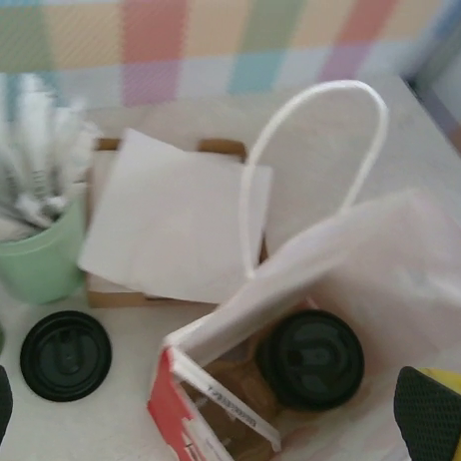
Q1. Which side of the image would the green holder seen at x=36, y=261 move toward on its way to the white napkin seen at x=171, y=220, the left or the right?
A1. Right

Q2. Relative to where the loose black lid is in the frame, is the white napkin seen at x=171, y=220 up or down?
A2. Up

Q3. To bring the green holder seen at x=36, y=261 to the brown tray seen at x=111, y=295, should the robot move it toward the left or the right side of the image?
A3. Right

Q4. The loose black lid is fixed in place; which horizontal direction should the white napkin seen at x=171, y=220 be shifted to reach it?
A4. Left

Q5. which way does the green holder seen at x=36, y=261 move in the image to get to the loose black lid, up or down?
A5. Down

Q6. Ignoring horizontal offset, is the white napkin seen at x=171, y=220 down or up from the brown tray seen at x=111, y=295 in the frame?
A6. Up

